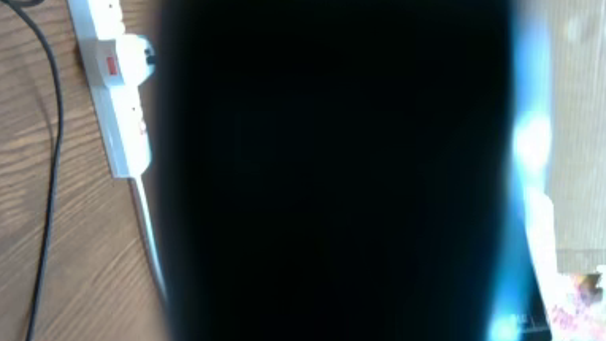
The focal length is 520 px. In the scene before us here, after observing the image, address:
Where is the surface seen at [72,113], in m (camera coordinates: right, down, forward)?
(-0.224, -0.055, 0.509)

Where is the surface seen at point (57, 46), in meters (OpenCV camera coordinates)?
(-0.230, -0.116, 0.494)

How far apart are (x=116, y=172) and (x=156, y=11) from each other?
0.242 metres

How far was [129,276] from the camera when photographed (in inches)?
23.32

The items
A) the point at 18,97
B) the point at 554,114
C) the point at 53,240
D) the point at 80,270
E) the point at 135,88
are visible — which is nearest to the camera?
the point at 18,97

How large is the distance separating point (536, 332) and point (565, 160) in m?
0.722

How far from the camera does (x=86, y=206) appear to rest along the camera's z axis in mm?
523

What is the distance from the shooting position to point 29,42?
0.456 metres

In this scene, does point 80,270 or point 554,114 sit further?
point 554,114

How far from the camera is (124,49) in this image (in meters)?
0.514

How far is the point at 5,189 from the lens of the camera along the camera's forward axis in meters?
0.419

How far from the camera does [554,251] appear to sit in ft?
3.084

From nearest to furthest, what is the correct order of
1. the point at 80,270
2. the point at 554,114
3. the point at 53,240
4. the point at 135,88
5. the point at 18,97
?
the point at 18,97
the point at 53,240
the point at 80,270
the point at 135,88
the point at 554,114

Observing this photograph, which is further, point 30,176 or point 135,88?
point 135,88

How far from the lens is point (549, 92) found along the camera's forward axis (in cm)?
85.2

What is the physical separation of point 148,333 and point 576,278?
77.9 centimetres

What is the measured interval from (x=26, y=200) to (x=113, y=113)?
14.2 centimetres

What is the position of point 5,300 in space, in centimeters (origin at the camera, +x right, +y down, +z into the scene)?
(-23.8, 10.4, 41.1)

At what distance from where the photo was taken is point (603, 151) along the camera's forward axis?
0.867 metres

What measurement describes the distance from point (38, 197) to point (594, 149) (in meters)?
0.841

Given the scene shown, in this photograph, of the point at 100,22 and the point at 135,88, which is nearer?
the point at 100,22

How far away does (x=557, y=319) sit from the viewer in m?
0.993

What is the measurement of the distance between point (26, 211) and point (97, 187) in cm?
10.7
